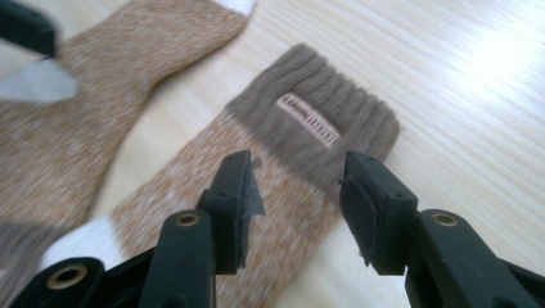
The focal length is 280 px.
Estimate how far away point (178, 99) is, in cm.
19.7
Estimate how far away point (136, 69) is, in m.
0.21
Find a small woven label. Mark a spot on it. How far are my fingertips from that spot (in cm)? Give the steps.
Where the fingertips would meet: at (294, 170), depth ~ 11.2 cm
Small woven label: at (289, 103), depth ~ 15.4 cm
Ahead = object depth - fingertip depth = 15.4 - 11.2 = 4.2 cm
Right of the fingertips ~ 0.1 cm
Down from the fingertips ~ -3.4 cm
Distance = sqrt(ahead**2 + right**2 + down**2) = sqrt(4.2**2 + 0.1**2 + (-3.4)**2) = 5.4 cm
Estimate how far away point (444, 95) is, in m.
0.19
